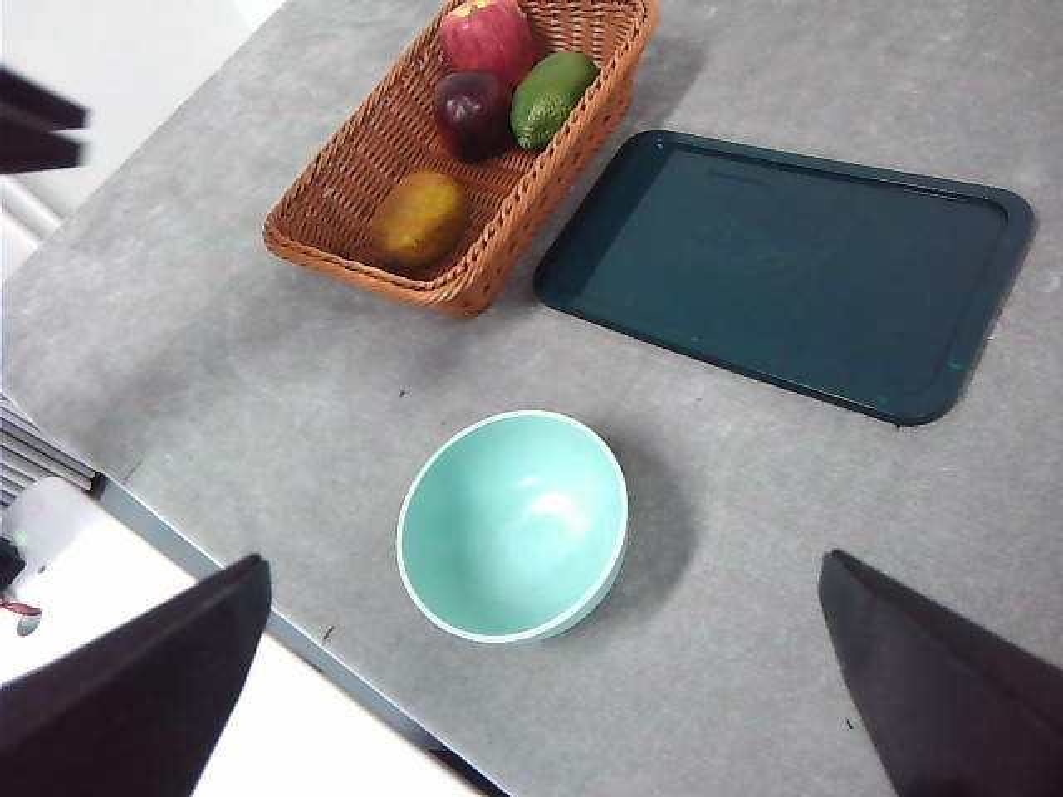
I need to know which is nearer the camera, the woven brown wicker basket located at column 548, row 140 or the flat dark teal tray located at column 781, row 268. flat dark teal tray
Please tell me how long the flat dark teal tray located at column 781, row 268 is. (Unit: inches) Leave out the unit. 10.6
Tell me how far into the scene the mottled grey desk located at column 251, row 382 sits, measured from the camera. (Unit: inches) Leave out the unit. 21.6
